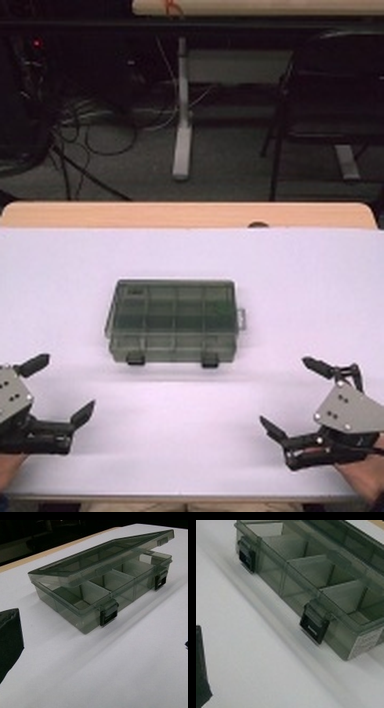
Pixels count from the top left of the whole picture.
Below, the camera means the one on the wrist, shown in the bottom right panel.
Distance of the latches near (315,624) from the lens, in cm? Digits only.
24
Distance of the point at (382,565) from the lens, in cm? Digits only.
33
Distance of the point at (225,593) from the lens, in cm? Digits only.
28
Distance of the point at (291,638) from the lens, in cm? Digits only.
25
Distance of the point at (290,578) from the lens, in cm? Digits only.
27
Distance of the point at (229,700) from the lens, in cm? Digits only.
20
